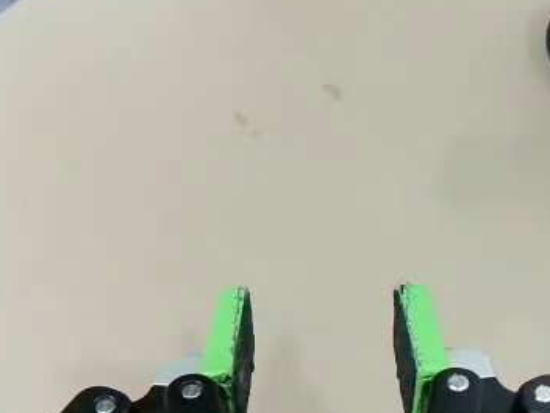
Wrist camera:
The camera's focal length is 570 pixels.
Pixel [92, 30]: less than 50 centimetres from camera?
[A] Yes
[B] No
A
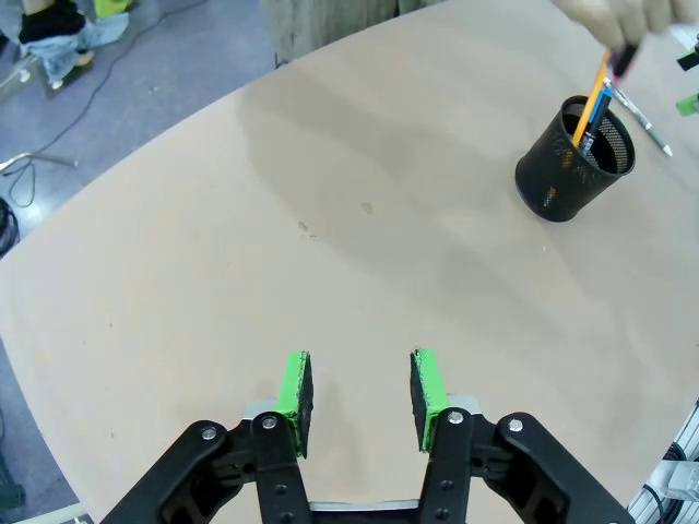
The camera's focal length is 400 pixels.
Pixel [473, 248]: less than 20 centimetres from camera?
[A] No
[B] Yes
A
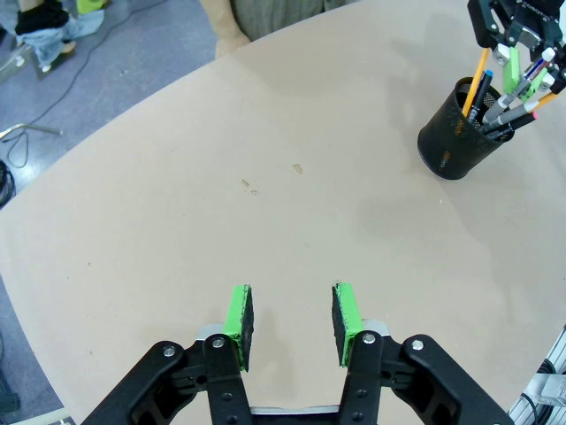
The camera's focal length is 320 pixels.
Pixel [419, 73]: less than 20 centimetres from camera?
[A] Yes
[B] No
B
